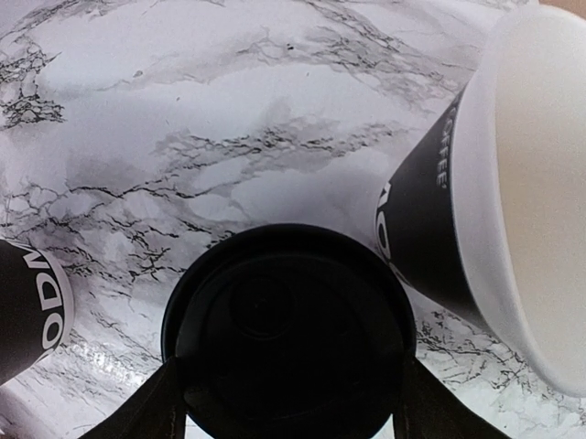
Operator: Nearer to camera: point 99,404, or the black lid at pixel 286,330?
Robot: The black lid at pixel 286,330
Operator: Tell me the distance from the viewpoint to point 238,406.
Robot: 8.4 cm
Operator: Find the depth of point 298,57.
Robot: 15.8 cm
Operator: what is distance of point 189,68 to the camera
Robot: 15.7 cm
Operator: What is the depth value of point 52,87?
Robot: 15.7 cm
